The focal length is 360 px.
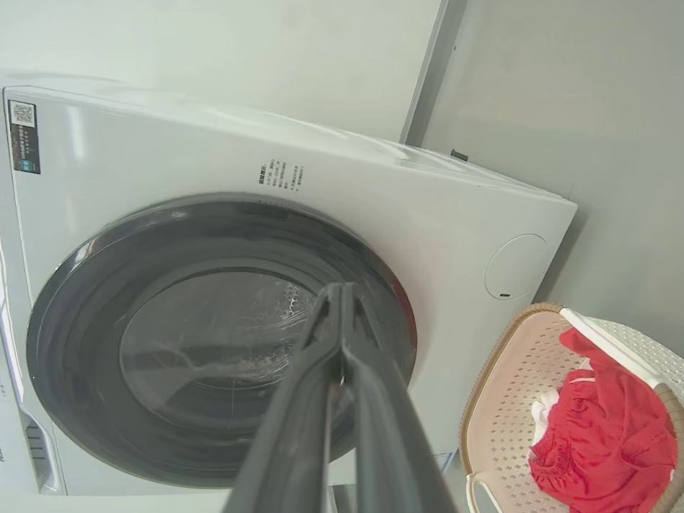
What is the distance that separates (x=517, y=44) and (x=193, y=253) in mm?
762

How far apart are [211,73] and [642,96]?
852mm

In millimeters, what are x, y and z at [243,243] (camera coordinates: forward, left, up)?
(422, 114, 14)

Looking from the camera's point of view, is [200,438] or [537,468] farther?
[200,438]

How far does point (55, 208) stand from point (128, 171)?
0.087 meters

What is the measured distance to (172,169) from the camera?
0.392m

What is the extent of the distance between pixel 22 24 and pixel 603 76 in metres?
1.118

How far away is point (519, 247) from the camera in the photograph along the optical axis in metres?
0.511

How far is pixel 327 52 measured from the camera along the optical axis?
91.1 centimetres

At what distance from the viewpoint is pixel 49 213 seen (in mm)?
383

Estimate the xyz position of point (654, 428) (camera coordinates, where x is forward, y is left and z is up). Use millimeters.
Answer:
(325, -315, -172)

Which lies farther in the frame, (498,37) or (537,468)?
(498,37)

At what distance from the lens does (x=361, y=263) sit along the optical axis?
0.447 meters

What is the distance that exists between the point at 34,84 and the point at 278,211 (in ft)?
0.883

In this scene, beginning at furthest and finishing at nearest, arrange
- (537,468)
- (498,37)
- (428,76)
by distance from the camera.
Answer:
(428,76) → (498,37) → (537,468)

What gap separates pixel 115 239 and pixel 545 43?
2.532ft

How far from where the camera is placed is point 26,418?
508mm

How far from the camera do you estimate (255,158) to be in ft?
1.327

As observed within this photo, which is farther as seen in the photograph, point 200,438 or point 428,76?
point 428,76

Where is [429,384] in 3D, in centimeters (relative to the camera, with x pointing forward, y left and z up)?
(58.5, -14.8, -21.7)

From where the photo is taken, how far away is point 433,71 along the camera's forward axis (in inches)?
39.55

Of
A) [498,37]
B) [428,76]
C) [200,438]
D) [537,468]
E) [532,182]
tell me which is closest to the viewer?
[537,468]

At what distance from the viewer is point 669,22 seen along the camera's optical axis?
0.446m
